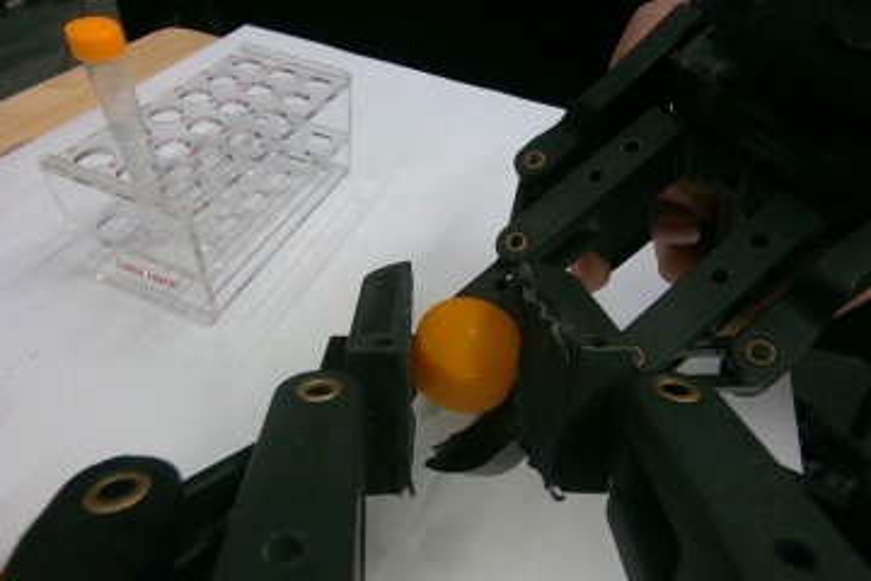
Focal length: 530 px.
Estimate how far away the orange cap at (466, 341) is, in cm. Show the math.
Real span: about 2.1 cm
Edge pixels: (466, 298), (466, 412)
Span in pixels = 412 - 298 = 114 px
Depth = focal length * real span / span in pixels = 530 * 2.1 / 114 = 9.8 cm
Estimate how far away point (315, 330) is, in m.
0.273
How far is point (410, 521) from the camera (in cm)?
21.1
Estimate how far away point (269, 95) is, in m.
0.293
